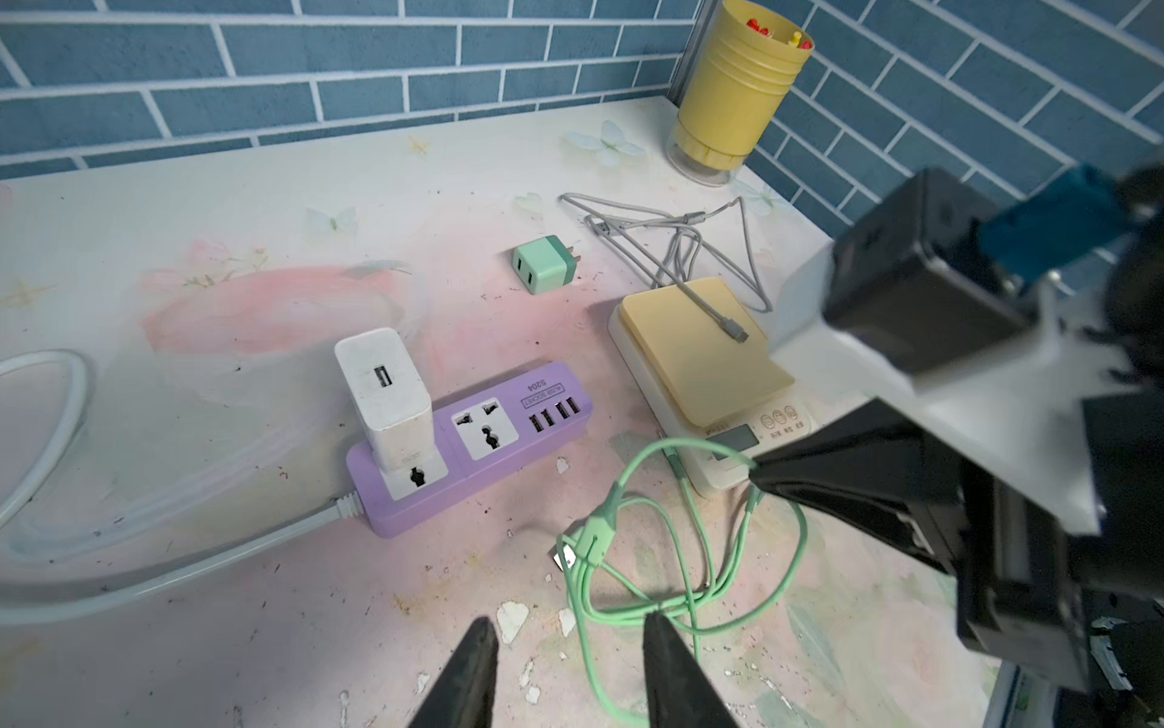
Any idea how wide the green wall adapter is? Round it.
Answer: 2 inches
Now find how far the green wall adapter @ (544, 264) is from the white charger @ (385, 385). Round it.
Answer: 8 inches
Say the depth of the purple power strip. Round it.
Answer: 10 inches
